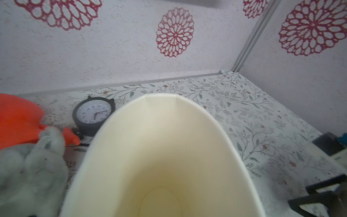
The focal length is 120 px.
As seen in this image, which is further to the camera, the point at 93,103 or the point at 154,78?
the point at 154,78

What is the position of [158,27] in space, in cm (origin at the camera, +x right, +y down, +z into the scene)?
(-2.4, -26.4, 42.9)

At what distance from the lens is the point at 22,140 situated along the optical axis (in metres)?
0.23

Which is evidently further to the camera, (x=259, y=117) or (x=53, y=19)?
(x=259, y=117)

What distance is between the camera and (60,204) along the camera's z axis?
8.23 inches

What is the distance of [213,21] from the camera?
0.49m

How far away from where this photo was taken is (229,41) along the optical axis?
0.59m

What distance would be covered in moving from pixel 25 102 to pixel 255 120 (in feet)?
2.20

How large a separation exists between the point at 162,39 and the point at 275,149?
0.51 meters

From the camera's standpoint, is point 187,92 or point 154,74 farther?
point 154,74

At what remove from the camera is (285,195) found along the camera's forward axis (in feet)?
0.93

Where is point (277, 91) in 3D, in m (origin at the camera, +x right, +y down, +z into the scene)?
(0.571, -0.075, 0.617)

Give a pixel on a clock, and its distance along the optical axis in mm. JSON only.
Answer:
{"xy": [94, 114], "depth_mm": 323}

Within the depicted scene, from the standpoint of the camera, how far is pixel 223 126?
400 mm

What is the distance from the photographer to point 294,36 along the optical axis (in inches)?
20.71

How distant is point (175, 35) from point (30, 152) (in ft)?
1.62

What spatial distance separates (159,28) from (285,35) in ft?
1.92
